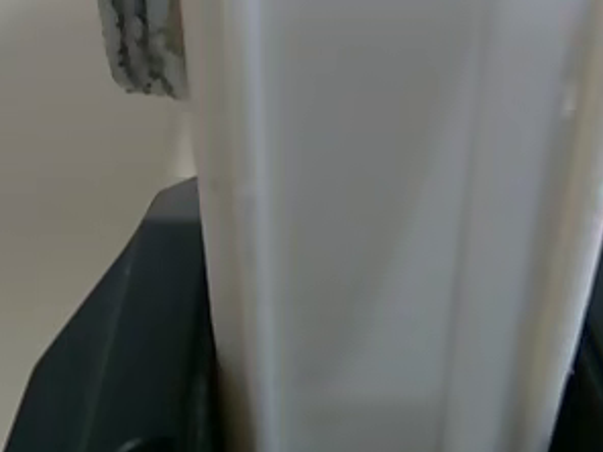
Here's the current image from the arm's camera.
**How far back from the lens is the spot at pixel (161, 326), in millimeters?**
64 millimeters

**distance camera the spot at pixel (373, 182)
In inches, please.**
2.2 inches

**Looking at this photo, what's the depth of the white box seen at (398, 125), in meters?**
0.056 meters

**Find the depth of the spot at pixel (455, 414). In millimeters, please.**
62 millimeters

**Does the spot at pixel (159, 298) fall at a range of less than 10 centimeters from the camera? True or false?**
True

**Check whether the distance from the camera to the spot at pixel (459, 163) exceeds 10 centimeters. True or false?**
False

